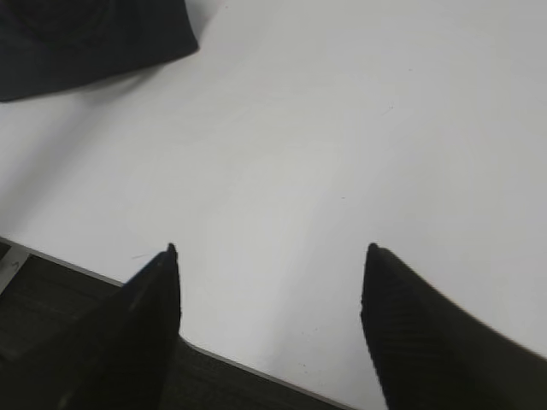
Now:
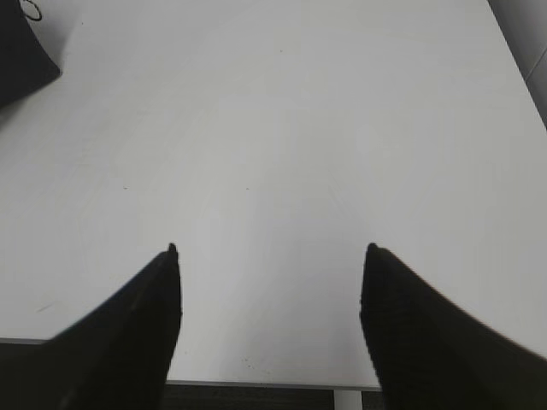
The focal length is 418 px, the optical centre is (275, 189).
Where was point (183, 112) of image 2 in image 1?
[298, 108]
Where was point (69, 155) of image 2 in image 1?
[188, 125]
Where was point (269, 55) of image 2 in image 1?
[396, 71]
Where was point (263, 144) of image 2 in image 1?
[369, 158]
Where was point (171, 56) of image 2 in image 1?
[300, 53]
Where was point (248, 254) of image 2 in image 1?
[328, 261]
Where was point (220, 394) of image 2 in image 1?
[269, 388]
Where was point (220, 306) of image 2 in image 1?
[289, 303]
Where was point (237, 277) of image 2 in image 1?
[312, 280]
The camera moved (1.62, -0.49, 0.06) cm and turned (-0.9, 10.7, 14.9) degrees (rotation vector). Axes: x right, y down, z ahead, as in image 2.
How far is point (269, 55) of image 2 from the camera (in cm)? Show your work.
In image 1: (396, 71)
Lens distortion: small
Corrected for the turn = (396, 71) rotated by (0.9, -10.7, -14.9) degrees = (282, 51)
Shift in x = 282 - 269 = 13 px
Pixels from centre = 282 - 275 = 7 px
Depth = (focal length * move right - pixels from centre * move ahead) / shift = (418 * 1.62 - 7 * 0.06) / 13 = (677.16 - 0.42) / 13 = 676.74 / 13 = 52.1 cm
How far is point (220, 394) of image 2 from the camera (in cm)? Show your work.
In image 1: (269, 388)
Lens distortion: small
Corrected for the turn = (269, 388) rotated by (0.9, -10.7, -14.9) degrees = (242, 387)
Shift in x = 242 - 220 = 22 px
Pixels from centre = 242 - 275 = -33 px
Depth = (focal length * move right - pixels from centre * move ahead) / shift = (418 * 1.62 - (-33) * 0.06) / 22 = (677.16 - (-1.98)) / 22 = 679.14 / 22 = 30.9 cm
